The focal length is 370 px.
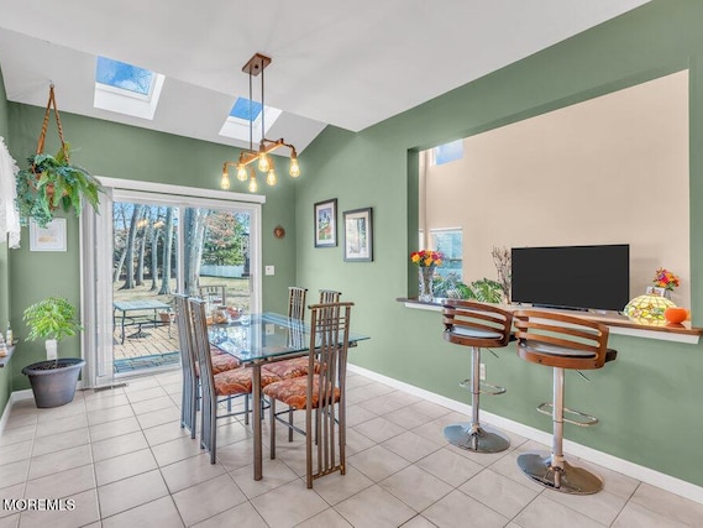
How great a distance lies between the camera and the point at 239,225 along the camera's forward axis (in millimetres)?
4944

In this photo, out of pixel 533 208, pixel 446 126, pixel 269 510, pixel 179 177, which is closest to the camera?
pixel 269 510

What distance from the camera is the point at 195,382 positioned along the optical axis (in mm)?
2751

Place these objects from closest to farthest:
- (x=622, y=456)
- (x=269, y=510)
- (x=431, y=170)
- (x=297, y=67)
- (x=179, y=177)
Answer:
(x=269, y=510), (x=622, y=456), (x=297, y=67), (x=179, y=177), (x=431, y=170)

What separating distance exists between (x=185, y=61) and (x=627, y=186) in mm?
4827

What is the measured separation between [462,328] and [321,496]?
1.53 metres

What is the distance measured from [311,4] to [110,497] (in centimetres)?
307

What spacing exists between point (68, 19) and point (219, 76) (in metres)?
0.99

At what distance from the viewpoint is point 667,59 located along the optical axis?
220cm

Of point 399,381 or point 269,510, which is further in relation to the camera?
point 399,381

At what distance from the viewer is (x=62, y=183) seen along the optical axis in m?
2.85

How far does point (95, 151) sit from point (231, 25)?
2458 mm

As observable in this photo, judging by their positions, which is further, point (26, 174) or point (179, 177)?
point (179, 177)

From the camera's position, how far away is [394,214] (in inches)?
153

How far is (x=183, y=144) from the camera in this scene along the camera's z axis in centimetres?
441

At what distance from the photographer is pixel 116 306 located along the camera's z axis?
160 inches

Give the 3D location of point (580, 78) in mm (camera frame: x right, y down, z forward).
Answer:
(1556, -1262, 2528)

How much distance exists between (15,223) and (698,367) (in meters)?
4.50

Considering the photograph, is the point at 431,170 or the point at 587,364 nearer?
the point at 587,364

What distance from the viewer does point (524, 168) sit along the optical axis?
5.35m

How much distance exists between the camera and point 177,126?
421 cm

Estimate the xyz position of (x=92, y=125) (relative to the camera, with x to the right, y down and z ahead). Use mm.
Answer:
(-2710, -1444, 3828)

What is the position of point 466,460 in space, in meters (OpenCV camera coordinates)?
(0.78, 1.34, 2.52)
